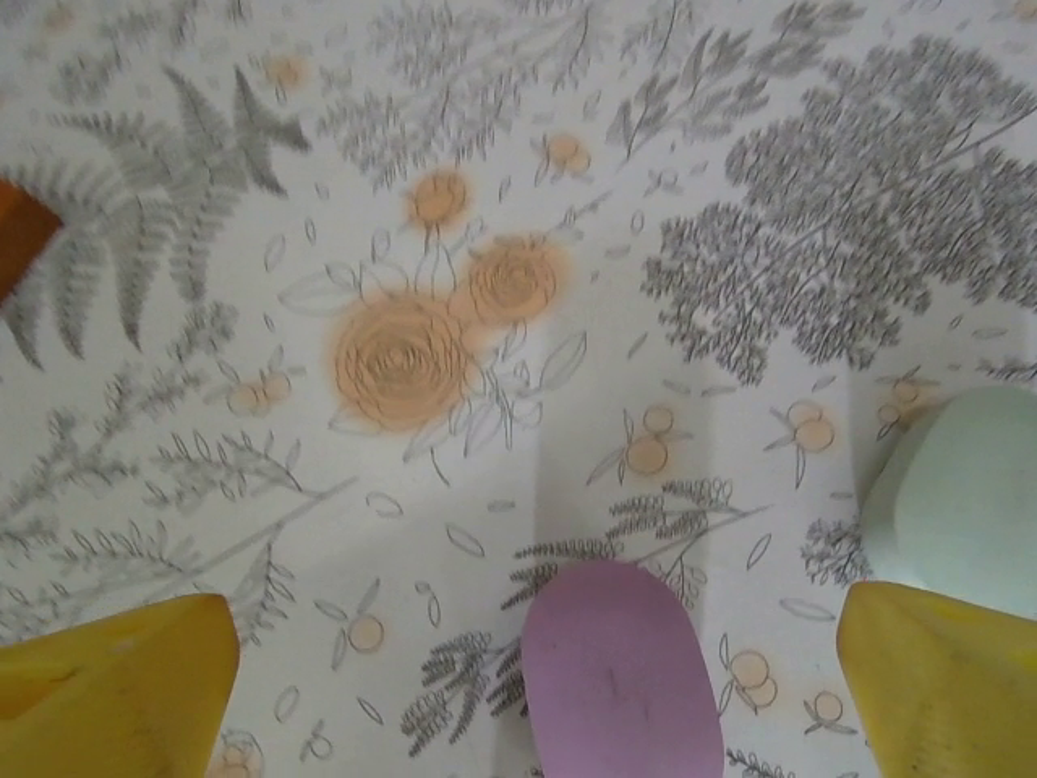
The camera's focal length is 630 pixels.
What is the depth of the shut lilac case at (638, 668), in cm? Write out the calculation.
Physical size ≈ 4.0 cm
Endpoints: (522, 668), (705, 668)
Apparent size = 705 - 522 = 183 px
Depth = focal length · physical size / apparent size = 630 · 4.0 / 183 = 13.8 cm
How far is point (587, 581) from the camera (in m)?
0.144
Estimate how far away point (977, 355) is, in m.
0.184
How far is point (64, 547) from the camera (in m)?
0.176
